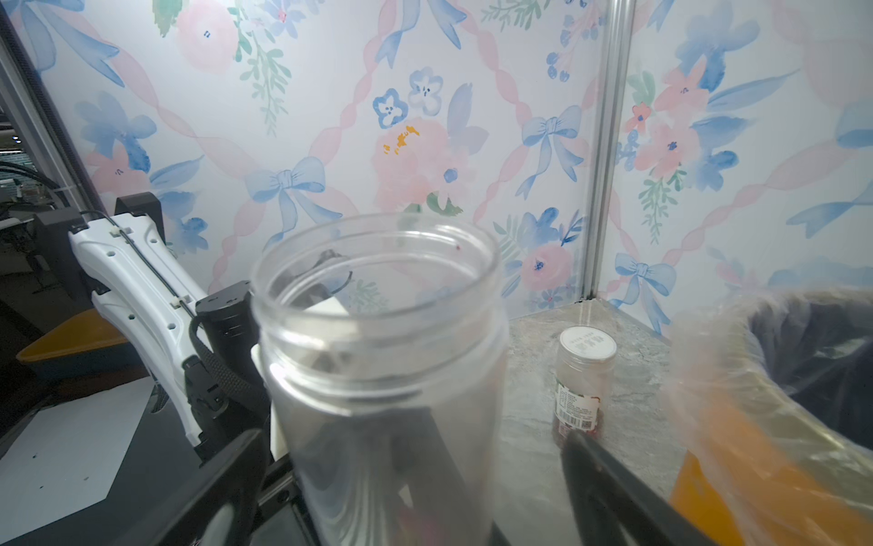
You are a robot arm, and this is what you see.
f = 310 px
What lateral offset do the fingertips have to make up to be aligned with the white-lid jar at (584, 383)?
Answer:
206 mm to the right
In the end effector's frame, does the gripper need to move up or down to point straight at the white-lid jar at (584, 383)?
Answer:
down
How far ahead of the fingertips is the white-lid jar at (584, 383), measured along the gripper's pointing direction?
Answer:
approx. 225 mm
